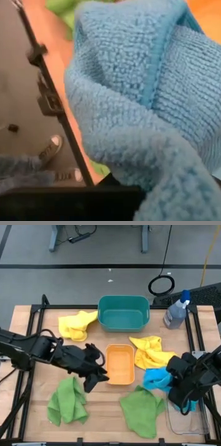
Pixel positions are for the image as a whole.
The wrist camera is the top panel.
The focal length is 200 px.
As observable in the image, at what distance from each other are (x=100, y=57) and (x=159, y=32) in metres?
0.026

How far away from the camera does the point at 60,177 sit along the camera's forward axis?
137.7 cm

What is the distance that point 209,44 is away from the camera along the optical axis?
0.084 m

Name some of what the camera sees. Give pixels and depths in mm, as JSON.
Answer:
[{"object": "blue towel", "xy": [164, 92], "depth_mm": 78}]

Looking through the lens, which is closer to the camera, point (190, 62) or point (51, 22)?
point (190, 62)

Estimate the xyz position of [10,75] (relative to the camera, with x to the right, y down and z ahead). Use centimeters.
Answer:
(-80.8, -28.1, 171.4)

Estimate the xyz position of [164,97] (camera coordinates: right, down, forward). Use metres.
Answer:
(0.022, -0.005, 0.077)

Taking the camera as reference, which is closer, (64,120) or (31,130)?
(64,120)

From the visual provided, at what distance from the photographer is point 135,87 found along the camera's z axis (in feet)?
0.252

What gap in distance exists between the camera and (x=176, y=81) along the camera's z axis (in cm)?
7.9

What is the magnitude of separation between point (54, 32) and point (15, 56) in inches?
53.40

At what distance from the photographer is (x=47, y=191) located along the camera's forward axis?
3.6cm

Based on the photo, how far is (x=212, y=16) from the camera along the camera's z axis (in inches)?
15.68

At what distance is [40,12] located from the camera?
564mm

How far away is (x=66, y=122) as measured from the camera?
1.644ft

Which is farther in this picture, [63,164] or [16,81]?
[16,81]

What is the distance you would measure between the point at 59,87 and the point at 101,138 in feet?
1.534

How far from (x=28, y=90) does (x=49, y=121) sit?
12.52 inches
